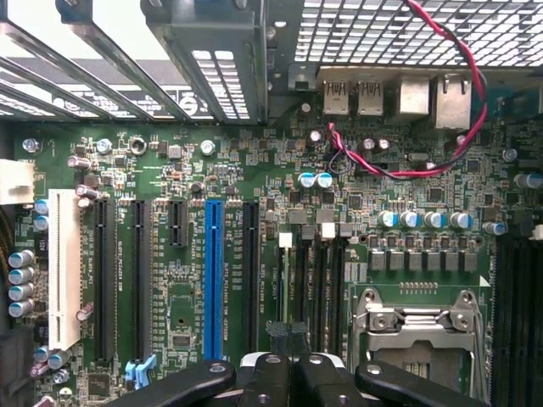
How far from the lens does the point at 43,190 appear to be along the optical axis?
0.615ft

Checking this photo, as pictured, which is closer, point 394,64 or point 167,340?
point 394,64

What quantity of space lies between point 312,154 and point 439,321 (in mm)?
118

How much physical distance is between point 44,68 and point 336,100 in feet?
0.413

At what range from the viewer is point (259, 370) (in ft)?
0.303

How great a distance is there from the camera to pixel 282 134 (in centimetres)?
18.8

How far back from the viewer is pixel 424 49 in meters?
0.134

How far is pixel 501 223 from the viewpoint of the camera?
0.604ft

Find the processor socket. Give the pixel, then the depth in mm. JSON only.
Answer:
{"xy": [420, 327], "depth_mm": 183}

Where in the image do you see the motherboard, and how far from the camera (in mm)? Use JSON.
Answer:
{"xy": [187, 279], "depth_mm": 190}

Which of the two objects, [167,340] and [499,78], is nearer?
[499,78]

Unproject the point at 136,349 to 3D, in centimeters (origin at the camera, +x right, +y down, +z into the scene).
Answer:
(-7.4, 7.9, 18.3)

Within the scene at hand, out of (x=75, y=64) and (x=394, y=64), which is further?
(x=394, y=64)

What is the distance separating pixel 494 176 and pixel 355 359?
0.131 m

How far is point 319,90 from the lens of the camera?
0.177 metres

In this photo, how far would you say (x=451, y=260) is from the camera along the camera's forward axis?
0.184m

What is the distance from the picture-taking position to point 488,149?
0.188 meters

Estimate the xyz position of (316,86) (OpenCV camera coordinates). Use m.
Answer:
(0.023, -0.063, 0.173)

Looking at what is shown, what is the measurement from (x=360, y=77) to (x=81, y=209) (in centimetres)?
16.4
